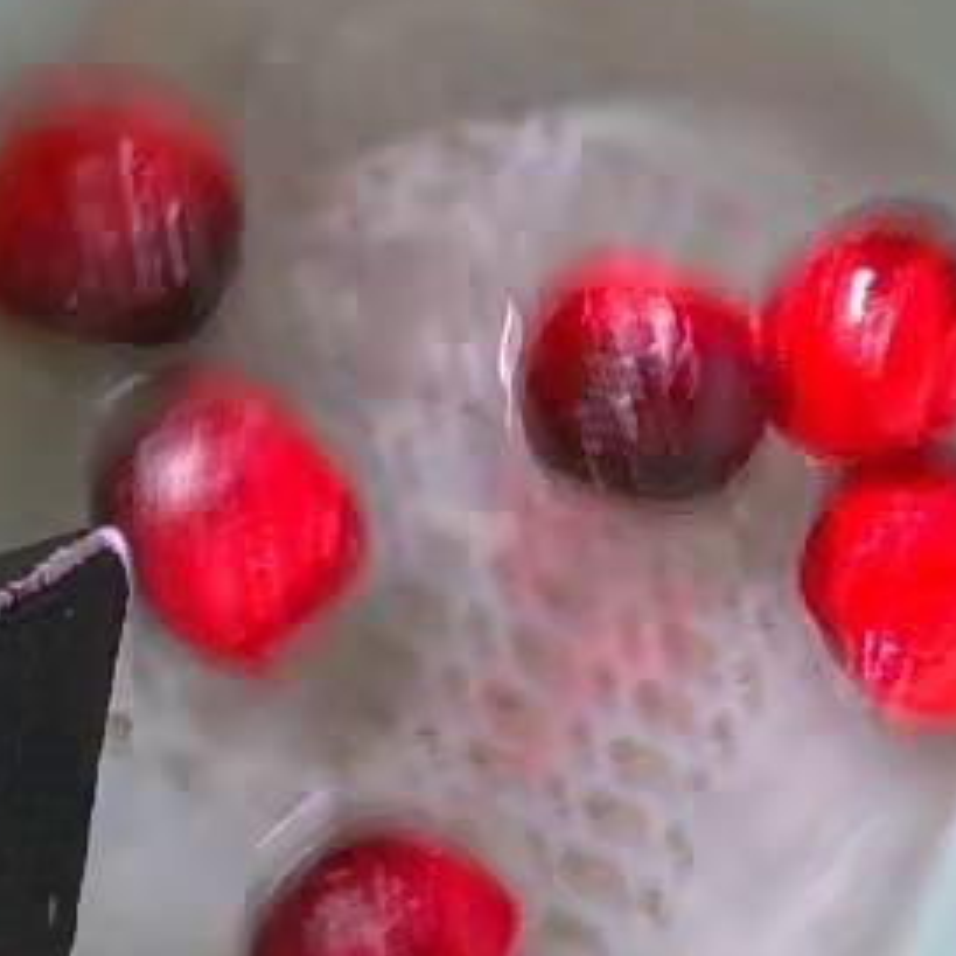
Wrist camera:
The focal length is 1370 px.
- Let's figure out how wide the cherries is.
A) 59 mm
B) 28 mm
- B
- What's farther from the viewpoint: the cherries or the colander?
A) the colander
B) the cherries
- A
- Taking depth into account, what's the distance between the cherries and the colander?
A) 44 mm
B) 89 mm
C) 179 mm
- A
